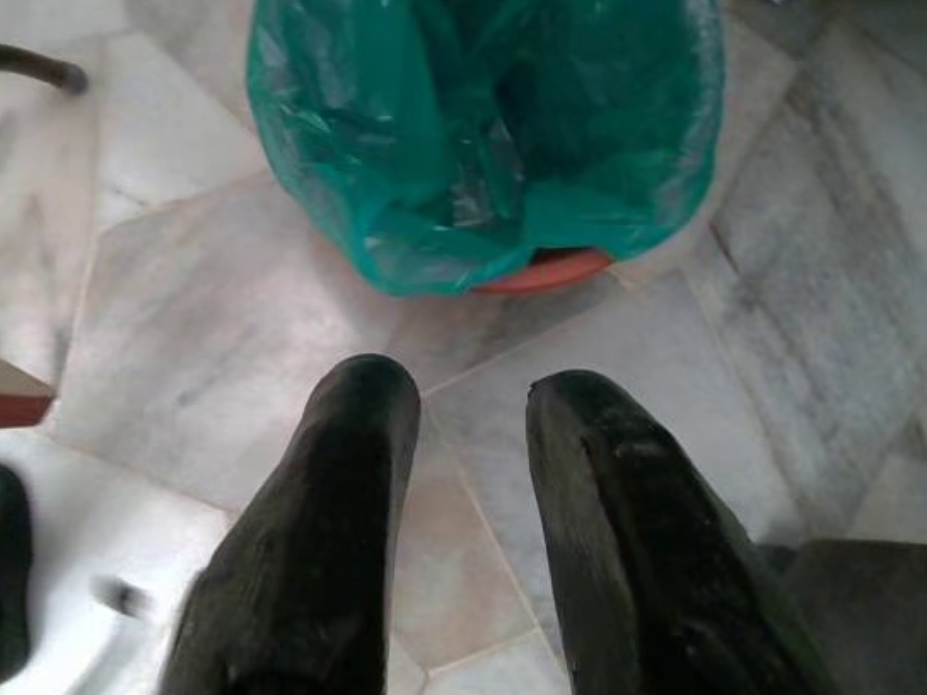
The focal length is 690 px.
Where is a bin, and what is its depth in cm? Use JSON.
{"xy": [483, 106], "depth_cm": 60.0}
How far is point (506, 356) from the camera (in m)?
0.655
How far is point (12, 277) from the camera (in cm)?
62.7
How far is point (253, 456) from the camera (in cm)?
63.9
